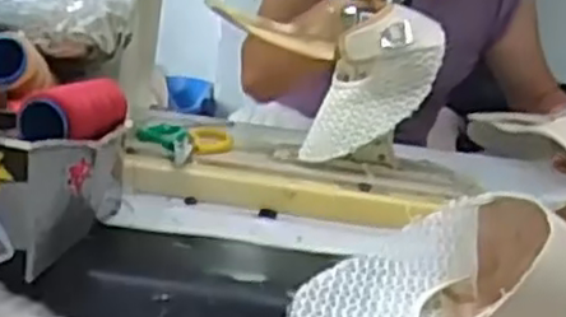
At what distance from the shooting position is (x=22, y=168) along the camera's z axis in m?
0.665

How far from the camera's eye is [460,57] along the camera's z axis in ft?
4.457

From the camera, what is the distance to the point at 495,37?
1.332 metres

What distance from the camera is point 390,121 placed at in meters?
0.932

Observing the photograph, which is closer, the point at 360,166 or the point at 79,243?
the point at 79,243

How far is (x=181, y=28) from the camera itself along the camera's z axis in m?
2.372

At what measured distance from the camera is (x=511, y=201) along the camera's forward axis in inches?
27.68

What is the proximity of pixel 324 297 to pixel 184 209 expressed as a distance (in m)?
0.209

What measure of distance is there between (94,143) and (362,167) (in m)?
0.332

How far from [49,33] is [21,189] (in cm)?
19.2

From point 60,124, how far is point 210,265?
0.661 ft

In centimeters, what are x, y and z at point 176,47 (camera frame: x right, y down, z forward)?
(-28.3, -29.5, 238.9)

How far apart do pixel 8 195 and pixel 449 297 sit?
35.7 centimetres

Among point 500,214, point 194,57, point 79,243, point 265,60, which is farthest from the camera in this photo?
point 194,57

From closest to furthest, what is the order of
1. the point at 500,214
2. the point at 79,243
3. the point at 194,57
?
the point at 500,214 < the point at 79,243 < the point at 194,57

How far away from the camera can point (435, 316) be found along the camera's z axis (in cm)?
72.9

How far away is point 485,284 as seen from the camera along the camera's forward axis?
722 millimetres

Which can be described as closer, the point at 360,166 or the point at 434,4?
the point at 360,166

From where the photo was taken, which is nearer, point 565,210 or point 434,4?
point 565,210

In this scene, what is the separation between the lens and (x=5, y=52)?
2.651 ft

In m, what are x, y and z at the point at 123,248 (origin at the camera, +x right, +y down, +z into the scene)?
(-0.143, 0.081, 0.798)

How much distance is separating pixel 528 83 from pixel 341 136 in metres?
0.535

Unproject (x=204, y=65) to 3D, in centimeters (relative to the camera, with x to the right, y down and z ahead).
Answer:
(-21.0, -25.0, 240.6)
